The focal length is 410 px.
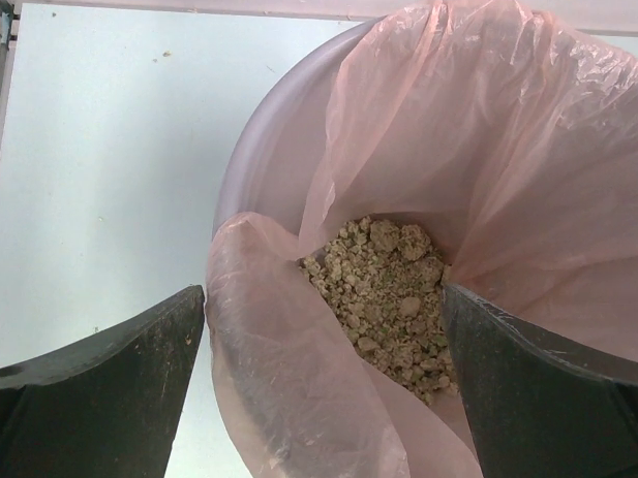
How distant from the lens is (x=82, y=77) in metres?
0.423

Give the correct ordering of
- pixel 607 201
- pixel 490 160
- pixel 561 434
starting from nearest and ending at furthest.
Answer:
pixel 561 434
pixel 607 201
pixel 490 160

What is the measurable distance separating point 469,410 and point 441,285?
0.232 meters

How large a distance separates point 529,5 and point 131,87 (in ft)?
1.671

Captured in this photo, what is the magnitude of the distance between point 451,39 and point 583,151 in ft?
0.291

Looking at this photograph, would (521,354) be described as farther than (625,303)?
No

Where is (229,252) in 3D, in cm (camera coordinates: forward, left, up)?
(13.6, 3.0, -0.4)

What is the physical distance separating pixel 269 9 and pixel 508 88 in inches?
15.22

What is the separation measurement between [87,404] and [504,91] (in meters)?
0.204

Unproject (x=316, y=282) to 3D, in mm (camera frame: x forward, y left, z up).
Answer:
(360, 2, -39)

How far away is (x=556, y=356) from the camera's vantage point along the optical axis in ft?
0.263

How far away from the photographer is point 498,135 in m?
0.217

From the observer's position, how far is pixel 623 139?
0.605 feet

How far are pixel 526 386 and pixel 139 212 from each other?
1.233 feet

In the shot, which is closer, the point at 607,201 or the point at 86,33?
the point at 607,201

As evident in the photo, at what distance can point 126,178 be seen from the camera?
1.299 ft

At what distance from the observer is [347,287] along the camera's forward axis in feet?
1.178

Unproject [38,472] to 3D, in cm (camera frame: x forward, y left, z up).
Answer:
(6.8, 4.7, -3.9)

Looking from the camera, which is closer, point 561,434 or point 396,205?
point 561,434

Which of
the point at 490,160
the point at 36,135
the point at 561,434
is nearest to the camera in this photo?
the point at 561,434

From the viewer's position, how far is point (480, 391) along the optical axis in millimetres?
113

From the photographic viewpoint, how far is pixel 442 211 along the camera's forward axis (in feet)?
0.993

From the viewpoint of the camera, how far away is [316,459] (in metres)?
0.110
